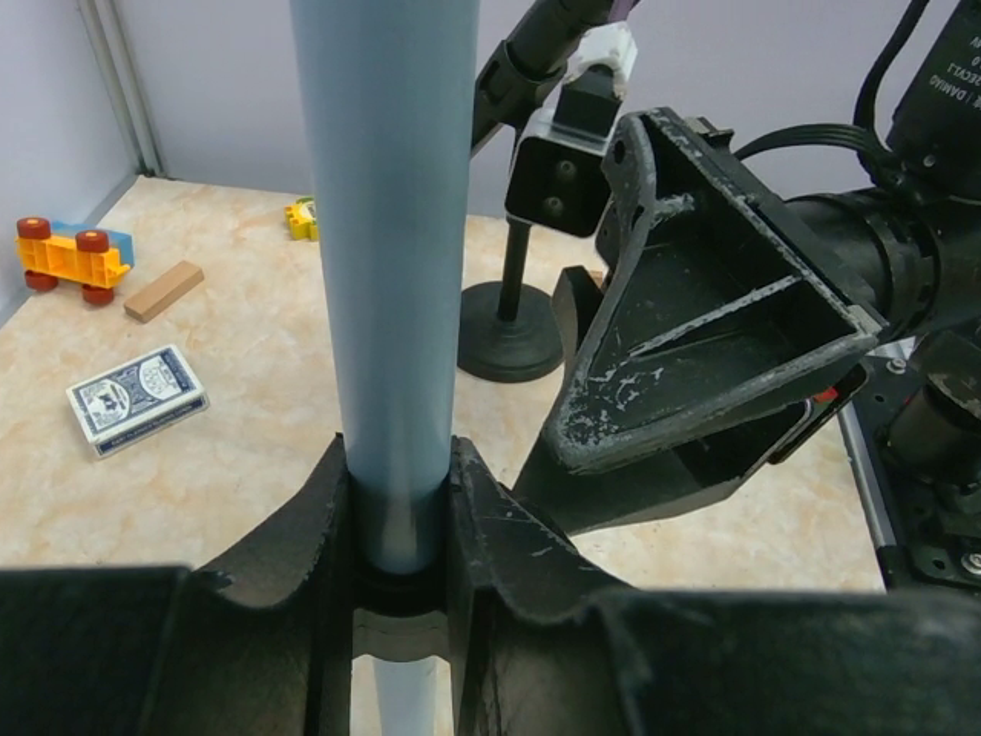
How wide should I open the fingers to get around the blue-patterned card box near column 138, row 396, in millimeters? 90 mm
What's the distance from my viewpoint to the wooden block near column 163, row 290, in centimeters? 60.4 cm
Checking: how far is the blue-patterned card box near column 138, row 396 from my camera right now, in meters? 0.507 m
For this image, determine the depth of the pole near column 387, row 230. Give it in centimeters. 7.7 cm
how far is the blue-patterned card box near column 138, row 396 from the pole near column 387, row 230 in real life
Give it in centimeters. 47.7 cm
